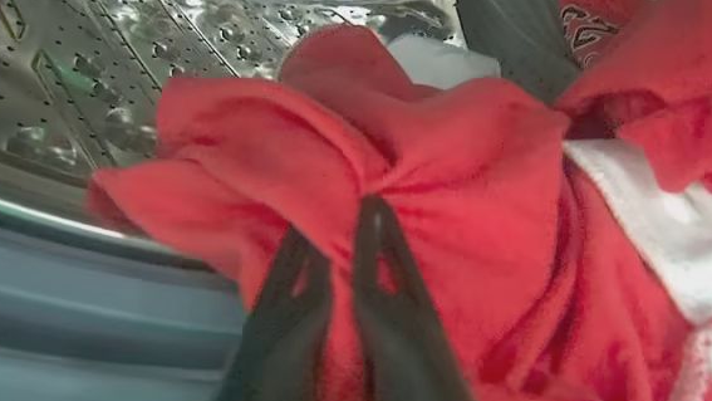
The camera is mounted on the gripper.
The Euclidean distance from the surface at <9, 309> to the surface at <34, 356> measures 1.2 centimeters.
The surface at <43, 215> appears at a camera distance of 16.1 centimeters.
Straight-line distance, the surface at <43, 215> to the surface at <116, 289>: 2.8 centimeters.
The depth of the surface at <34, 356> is 14.4 centimeters.
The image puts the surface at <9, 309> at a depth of 14.5 centimeters.
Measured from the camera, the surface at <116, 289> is 16.6 centimeters away.
